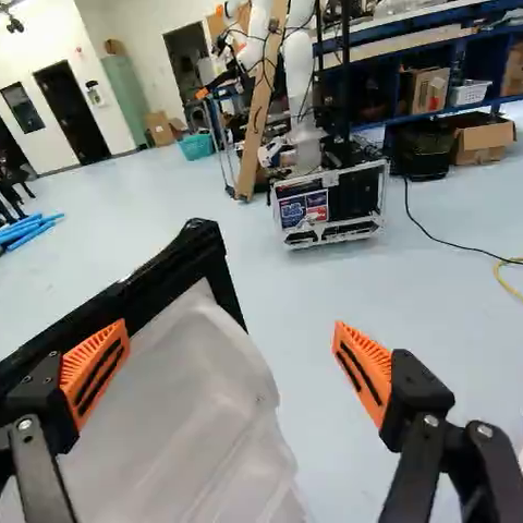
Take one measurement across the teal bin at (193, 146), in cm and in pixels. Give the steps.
Actual size ≈ 49.8 cm
Endpoints: (182, 150), (211, 141)
Size in pixels = √((211 - 182)² + (150 - 141)²) = 30 px
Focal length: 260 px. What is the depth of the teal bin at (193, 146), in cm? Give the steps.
Depth = focal length × actual size / size in pixels = 260 × 49.8 / 30 = 431.6 cm
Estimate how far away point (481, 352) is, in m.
0.87
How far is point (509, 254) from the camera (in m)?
1.18
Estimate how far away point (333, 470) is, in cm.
71.4
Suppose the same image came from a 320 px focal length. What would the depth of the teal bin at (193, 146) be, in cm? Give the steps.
Depth = focal length × actual size / size in pixels = 320 × 49.8 / 30 = 531.2 cm
